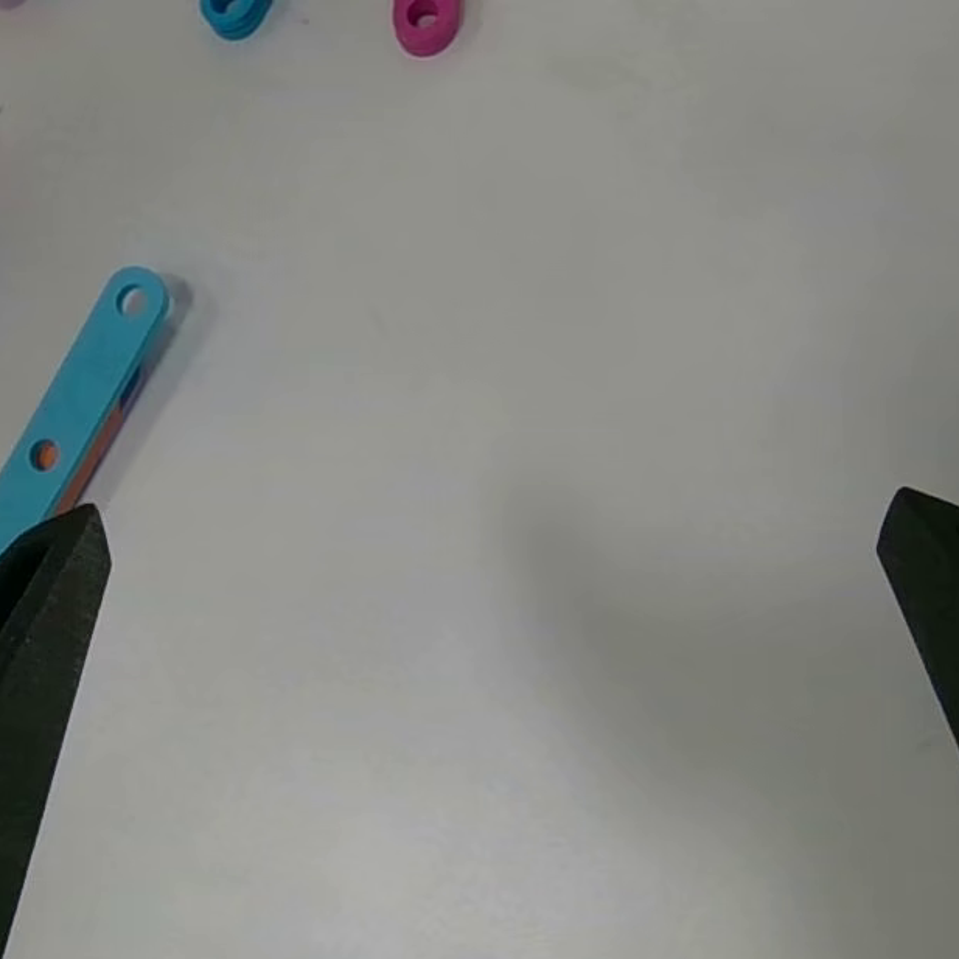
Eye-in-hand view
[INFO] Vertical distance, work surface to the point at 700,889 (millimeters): 0
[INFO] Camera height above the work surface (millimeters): 251
